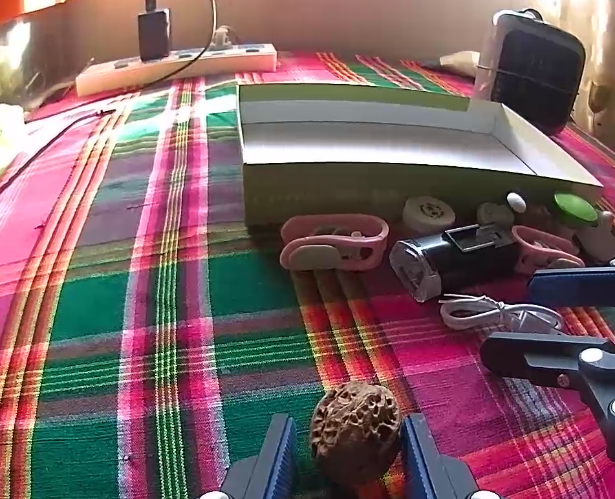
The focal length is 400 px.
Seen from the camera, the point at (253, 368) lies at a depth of 0.140 m.
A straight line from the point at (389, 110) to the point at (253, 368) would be 0.261 m long.
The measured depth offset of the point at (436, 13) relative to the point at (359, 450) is 0.520 m.
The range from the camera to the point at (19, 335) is 0.145 m.
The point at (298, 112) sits 0.313 m from the camera.
